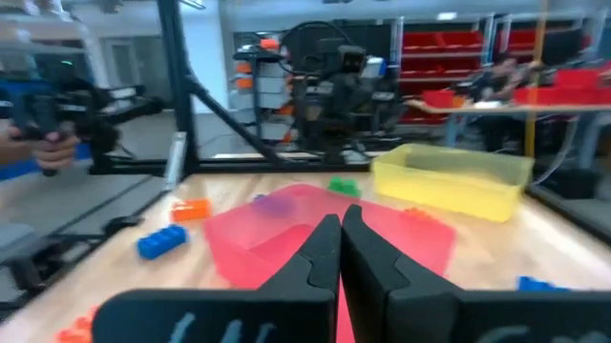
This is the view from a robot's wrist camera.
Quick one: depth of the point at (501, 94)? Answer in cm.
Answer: roughly 260.3 cm
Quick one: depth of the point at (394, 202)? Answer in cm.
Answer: roughly 58.0 cm
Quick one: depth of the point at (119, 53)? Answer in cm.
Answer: roughly 407.6 cm
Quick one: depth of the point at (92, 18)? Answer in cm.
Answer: roughly 390.7 cm
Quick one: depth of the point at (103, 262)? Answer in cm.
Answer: roughly 42.3 cm
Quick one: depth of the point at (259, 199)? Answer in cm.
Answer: roughly 44.3 cm
